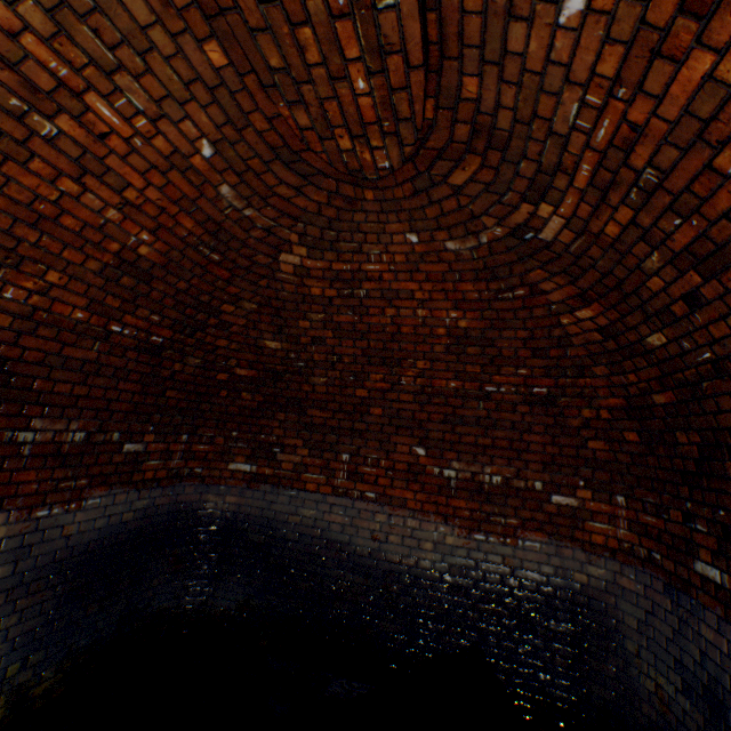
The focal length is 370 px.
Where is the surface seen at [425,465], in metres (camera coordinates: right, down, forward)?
(0.63, 1.05, 3.84)

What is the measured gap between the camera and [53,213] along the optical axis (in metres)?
2.12

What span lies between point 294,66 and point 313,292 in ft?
6.68

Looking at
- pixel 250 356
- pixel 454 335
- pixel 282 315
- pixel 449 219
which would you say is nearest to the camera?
pixel 449 219

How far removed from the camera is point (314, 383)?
13.5 ft

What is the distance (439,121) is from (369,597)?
4150 millimetres

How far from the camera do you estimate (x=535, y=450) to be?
3576 millimetres

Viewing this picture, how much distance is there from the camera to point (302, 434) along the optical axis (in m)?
4.21

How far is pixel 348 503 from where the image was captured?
3986 mm

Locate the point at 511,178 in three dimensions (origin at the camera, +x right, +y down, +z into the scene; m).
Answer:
(0.88, -1.13, 2.21)

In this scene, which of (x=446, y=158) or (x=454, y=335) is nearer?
(x=446, y=158)

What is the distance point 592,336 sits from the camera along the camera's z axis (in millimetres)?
2906

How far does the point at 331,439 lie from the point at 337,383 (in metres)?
0.64

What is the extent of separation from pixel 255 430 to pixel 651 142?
4.12 metres

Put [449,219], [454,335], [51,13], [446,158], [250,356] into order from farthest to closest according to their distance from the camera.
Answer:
[250,356], [454,335], [449,219], [446,158], [51,13]

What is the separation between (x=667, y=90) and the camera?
134 cm

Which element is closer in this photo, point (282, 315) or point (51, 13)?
point (51, 13)

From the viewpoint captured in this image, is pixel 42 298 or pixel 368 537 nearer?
pixel 42 298

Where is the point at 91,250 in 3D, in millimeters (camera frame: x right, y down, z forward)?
(-1807, -758, 2414)

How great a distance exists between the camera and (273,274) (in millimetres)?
3465

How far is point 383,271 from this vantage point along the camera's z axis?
3287mm

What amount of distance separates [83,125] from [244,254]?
139 centimetres

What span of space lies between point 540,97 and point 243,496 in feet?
14.4
